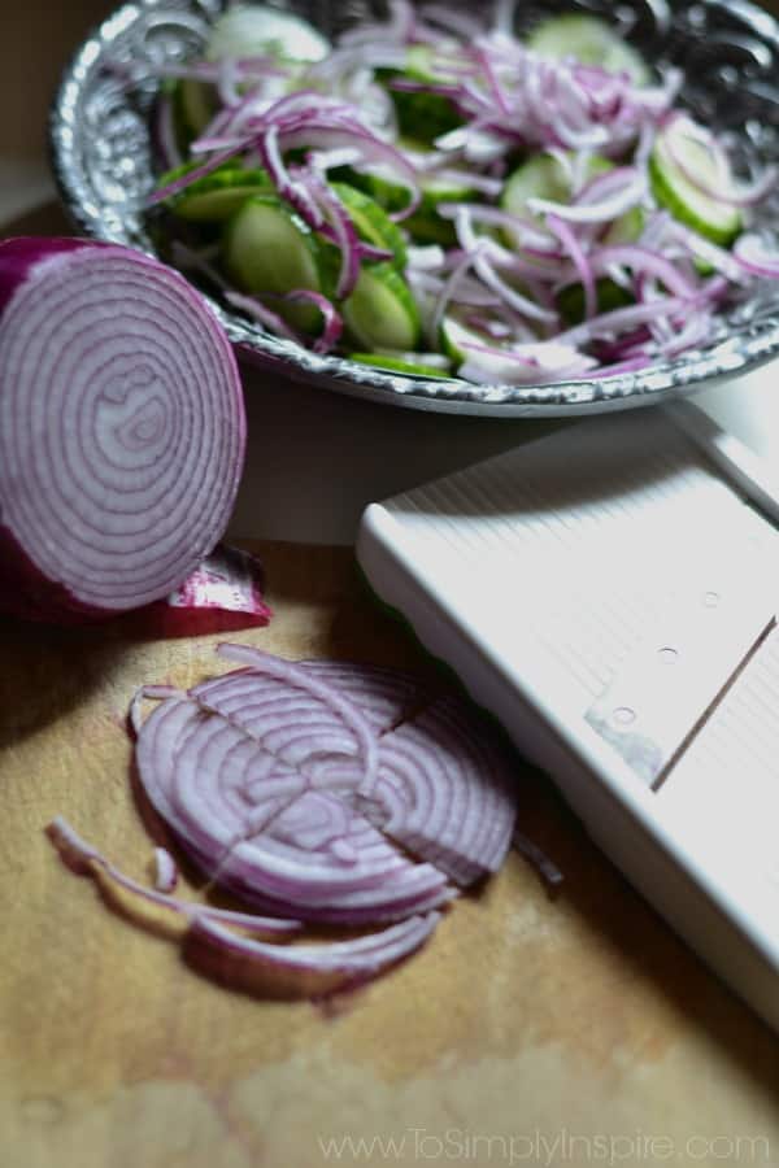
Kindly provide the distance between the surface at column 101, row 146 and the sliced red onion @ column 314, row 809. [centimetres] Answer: ~22 centimetres
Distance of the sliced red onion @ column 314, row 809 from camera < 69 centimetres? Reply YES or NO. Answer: YES
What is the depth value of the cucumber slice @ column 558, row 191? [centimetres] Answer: ~55 centimetres
